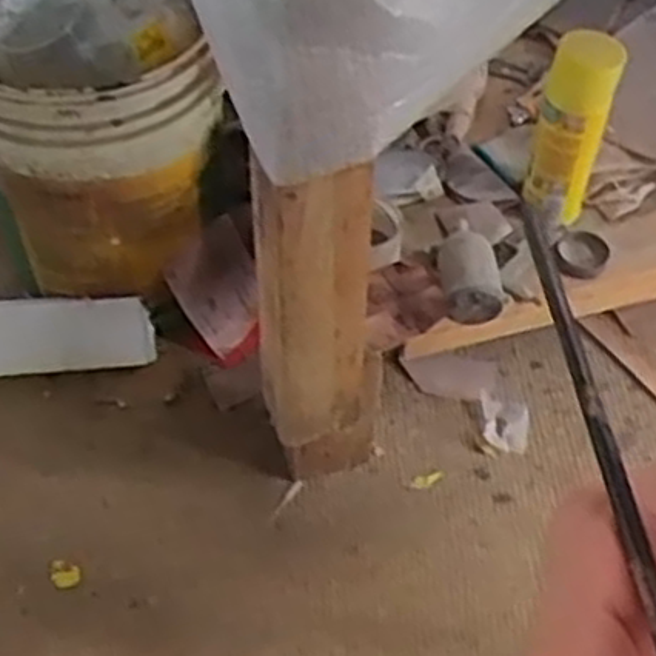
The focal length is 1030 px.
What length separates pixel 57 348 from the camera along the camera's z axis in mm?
1201

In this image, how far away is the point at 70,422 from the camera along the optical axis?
1.181 m

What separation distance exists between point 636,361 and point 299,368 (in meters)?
0.507

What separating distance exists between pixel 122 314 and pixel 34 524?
25.9 cm

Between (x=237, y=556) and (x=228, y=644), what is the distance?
0.098 m

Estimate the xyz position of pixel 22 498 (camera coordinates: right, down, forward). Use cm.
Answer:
(-32.5, 18.1, 110.9)

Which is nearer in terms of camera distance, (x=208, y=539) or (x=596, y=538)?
(x=596, y=538)

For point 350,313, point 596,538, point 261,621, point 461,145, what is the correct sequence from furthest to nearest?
point 461,145, point 261,621, point 350,313, point 596,538

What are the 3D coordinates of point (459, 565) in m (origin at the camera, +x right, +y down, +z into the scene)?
(0.139, 0.251, 1.084)

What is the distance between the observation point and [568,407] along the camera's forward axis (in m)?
1.221

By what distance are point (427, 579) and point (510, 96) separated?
61.0 centimetres

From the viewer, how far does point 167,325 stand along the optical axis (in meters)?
1.249

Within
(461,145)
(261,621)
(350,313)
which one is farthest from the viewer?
(461,145)

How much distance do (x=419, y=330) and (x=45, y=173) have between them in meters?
0.414

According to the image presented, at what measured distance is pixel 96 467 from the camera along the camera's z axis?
3.752 ft

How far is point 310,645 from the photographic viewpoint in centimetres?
101.9

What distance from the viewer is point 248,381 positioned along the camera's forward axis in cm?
121.4

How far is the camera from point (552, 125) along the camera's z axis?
40.01 inches

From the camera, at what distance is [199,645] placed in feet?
3.300

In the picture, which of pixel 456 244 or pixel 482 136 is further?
pixel 482 136

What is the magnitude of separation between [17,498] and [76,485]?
61 mm

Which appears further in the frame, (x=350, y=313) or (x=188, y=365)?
(x=188, y=365)

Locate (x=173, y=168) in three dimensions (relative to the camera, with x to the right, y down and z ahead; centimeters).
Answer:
(-16.5, -17.0, 111.2)
